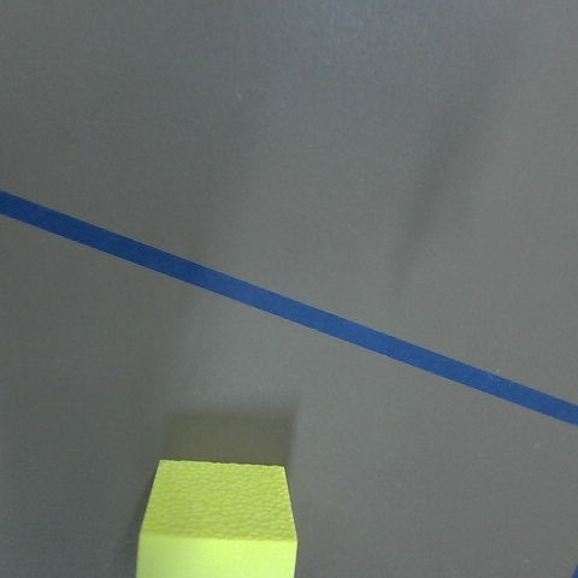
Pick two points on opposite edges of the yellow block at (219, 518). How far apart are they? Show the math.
True size ≈ 6.0 cm
Endpoints: (145, 518), (292, 518)
Apparent size = 292 - 145 = 147 px
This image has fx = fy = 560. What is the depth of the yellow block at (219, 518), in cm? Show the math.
Distance from the camera = focal length * true size / apparent size = 560 * 6.0 / 147 = 22.9 cm
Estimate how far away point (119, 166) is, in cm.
24.6
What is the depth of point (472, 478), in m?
0.281
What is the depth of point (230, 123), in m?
0.246
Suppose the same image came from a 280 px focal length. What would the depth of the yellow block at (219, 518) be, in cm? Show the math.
Distance from the camera = focal length * true size / apparent size = 280 * 6.0 / 147 = 11.4 cm
